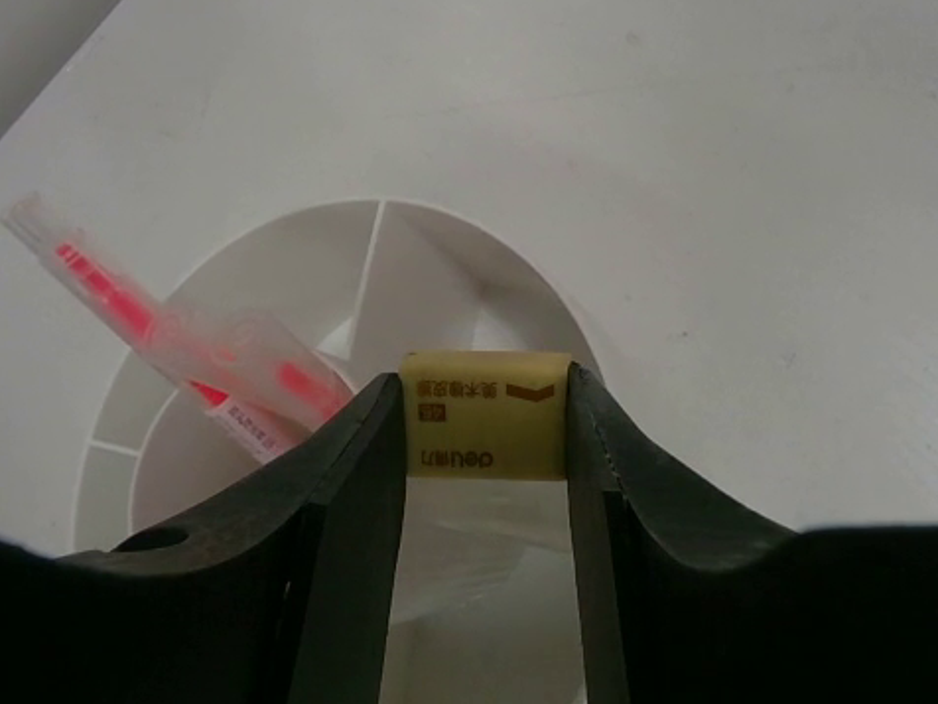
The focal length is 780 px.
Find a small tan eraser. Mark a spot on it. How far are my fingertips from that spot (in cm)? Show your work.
Where the fingertips would meet: pixel (488, 388), depth ≈ 14.9 cm
Small tan eraser: pixel (483, 409), depth ≈ 14.0 cm
Forward = object depth − fingertip depth = 14.0 − 14.9 = -0.9 cm
Right of the fingertips ≈ -0.1 cm
Down from the fingertips ≈ 0.3 cm
Distance = √(forward² + right² + down²) = √((-0.9)² + (-0.1)² + 0.3²) = 1.0 cm
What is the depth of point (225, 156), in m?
0.346
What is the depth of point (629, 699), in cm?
7.3
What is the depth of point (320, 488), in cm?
9.0
